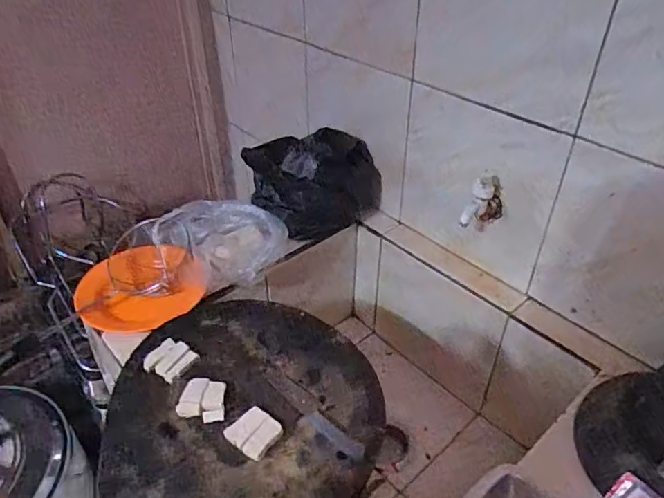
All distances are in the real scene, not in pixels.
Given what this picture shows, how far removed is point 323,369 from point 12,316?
89.7cm

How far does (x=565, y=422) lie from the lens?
2.256 feet

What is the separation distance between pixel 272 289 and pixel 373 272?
0.742ft

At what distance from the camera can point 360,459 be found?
59.5cm

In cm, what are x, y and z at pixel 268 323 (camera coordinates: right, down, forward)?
(-9.5, 11.2, 77.5)

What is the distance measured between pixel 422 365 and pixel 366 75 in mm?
621

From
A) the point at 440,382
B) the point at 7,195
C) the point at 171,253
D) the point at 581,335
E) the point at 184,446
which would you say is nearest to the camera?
the point at 184,446

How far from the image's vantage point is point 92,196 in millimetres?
1298

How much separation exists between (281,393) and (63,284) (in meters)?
0.808

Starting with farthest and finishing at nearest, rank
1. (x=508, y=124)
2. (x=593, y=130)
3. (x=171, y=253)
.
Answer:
(x=171, y=253), (x=508, y=124), (x=593, y=130)

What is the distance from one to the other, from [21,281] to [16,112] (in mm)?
392

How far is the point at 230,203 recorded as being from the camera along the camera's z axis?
0.940 meters

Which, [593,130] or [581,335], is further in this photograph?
[581,335]

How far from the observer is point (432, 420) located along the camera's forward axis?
1.025m

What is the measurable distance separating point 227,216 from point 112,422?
41.5cm

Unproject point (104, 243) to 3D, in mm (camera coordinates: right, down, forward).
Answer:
(-620, -16, 1409)

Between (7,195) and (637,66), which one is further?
(7,195)

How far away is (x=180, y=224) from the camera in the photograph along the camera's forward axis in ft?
3.094

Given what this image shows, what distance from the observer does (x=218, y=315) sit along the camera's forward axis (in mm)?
786

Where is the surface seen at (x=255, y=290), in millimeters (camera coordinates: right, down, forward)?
(-139, 76, 941)

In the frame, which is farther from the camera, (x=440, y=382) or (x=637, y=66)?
(x=440, y=382)

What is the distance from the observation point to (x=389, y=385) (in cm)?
107.9

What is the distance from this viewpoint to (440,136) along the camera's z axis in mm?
900
